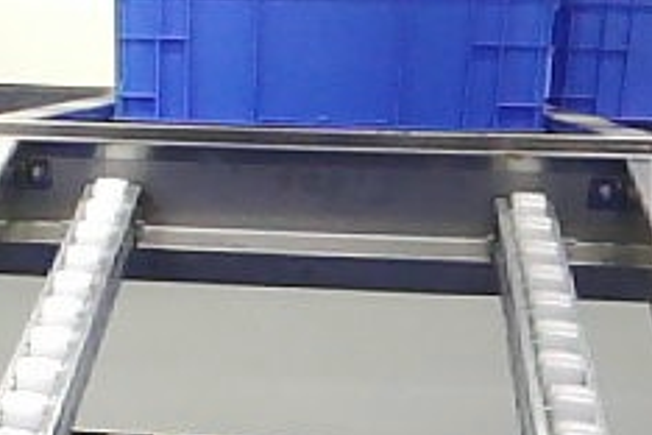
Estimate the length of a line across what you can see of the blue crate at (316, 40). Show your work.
Physical size ≈ 42.5 cm
Edges: (117, 38), (549, 42)
Apparent size = √((549 − 117)² + (42 − 38)²) = 432 px
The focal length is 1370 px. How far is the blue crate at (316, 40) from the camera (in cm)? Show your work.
Depth = focal length × physical size / apparent size = 1370 × 42.5 / 432 = 134.8 cm
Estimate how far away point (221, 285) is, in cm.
103.0
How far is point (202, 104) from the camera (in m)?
1.400
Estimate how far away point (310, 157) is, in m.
1.017
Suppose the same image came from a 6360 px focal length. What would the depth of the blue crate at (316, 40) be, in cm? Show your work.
Depth = focal length × physical size / apparent size = 6360 × 42.5 / 432 = 625.7 cm
